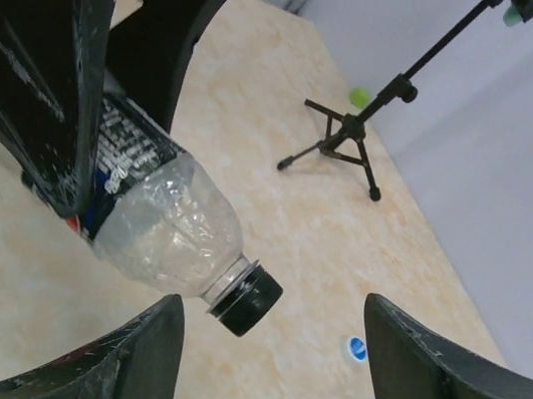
Someone behind the camera is looking at the bottle near column 160, row 228. Which way should they turn their head to see the black cap near column 246, row 303, right or left? right
Counting the black cap near column 246, row 303 and the bottle near column 160, row 228, how many lie further right in the image than the bottle near column 160, row 228: one or none? one
